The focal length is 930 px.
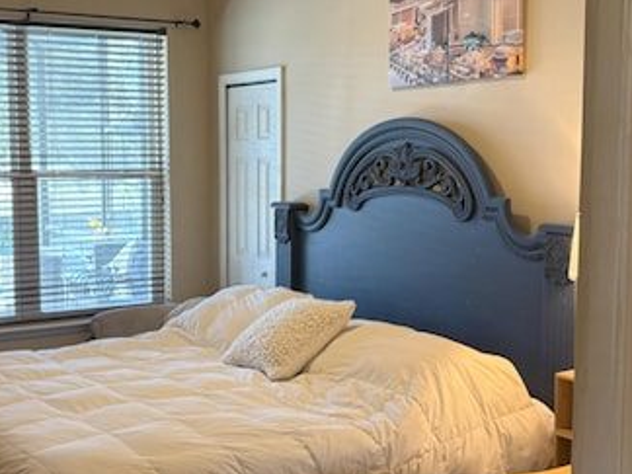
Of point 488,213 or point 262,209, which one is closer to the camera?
point 488,213

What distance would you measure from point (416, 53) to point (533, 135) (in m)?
0.77

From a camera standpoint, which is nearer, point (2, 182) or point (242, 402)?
point (242, 402)

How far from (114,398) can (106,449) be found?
2.15 feet

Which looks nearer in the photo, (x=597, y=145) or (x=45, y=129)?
(x=597, y=145)

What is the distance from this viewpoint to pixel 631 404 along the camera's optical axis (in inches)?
91.8

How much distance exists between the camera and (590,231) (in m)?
2.42

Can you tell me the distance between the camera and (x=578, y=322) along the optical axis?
2474mm

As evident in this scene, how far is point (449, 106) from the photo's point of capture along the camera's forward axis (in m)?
4.36

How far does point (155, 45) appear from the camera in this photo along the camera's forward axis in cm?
587

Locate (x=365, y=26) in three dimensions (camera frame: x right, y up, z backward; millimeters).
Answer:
(244, 1069, -4803)

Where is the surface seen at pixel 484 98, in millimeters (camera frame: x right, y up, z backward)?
(728, 605, -4200)

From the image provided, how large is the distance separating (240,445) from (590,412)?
113cm

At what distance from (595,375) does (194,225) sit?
4.00 meters

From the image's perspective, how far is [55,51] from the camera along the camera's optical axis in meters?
5.49

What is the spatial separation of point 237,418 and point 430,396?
72 cm

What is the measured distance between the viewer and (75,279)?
18.6 ft

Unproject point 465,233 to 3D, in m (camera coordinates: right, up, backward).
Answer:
(0.64, 0.02, -4.16)

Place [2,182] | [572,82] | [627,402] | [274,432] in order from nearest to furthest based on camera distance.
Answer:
[627,402] → [274,432] → [572,82] → [2,182]

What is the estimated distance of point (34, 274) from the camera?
5.48 meters

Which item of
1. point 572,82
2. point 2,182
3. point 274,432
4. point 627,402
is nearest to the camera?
point 627,402

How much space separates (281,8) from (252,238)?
138cm

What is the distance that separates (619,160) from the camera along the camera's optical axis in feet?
7.66
